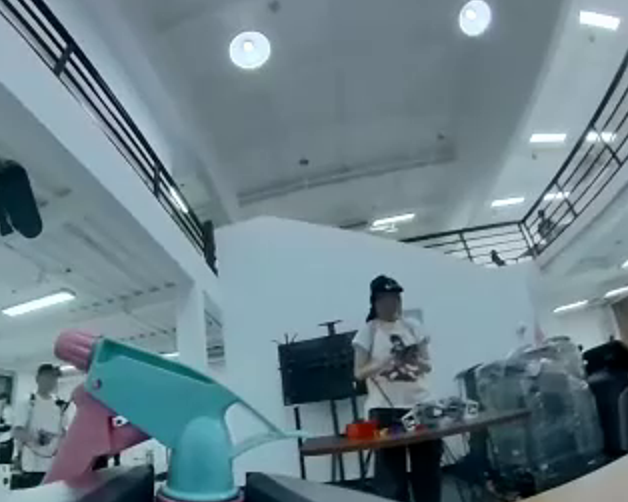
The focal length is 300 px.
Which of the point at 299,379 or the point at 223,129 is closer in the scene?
the point at 299,379

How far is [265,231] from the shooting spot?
3985 millimetres

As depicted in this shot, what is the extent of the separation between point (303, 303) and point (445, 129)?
3765mm

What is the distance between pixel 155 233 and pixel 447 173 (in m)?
5.208

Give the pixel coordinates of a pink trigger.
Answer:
[79, 431]

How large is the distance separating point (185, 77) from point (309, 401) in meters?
4.120

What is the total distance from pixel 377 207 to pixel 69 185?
532.2 centimetres

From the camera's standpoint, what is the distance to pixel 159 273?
2.781 meters

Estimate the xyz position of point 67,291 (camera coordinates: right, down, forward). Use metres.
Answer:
(-2.697, 0.336, 2.584)

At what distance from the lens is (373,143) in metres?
5.086

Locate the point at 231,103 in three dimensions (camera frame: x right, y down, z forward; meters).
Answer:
(-1.015, -2.078, 4.028)

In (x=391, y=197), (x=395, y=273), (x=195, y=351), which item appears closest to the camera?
(x=195, y=351)

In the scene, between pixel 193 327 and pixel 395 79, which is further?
pixel 395 79

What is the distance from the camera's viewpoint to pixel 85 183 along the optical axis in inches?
63.38

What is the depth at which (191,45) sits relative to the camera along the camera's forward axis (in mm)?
3270

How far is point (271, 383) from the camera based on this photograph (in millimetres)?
2933

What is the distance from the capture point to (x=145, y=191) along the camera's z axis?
2.192m

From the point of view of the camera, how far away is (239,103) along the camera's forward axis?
4065 mm
